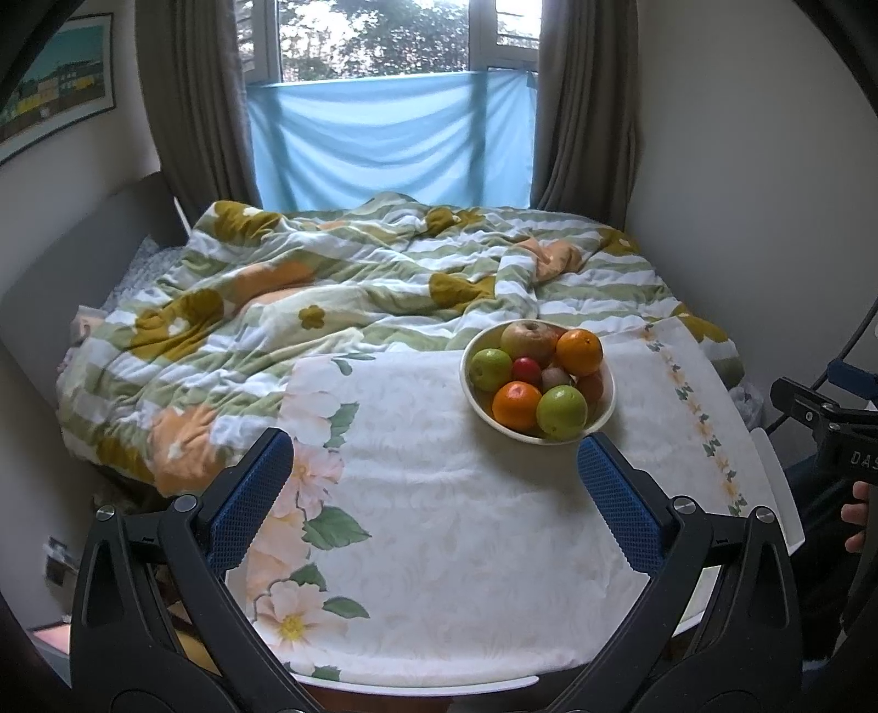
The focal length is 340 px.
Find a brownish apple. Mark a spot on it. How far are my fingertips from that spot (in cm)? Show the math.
Where the fingertips would meet: at (436, 424), depth ≈ 13.1 cm
Brownish apple: at (529, 337), depth ≈ 39.5 cm
Ahead = object depth − fingertip depth = 39.5 − 13.1 = 26.4 cm
Right of the fingertips ≈ 11.0 cm
Down from the fingertips ≈ -3.3 cm
Total distance = √(ahead² + right² + down²) = √(26.4² + 11.0² + (-3.3)²) = 28.8 cm
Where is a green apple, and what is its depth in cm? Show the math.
Pixel: (490, 369)
Edges: (489, 348), (490, 393)
Size in pixels = √((490 − 489)² + (393 − 348)²) = 45 px
Real size ≈ 5.2 cm
Depth = focal length × real size ÷ size in pixels = 340 × 5.2 ÷ 45 = 39.3 cm
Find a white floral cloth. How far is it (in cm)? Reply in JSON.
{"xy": [439, 521], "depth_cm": 29.8}
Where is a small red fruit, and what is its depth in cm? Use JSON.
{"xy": [527, 369], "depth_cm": 37.3}
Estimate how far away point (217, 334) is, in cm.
78.9
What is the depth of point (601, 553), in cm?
25.7
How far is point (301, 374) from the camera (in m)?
0.44
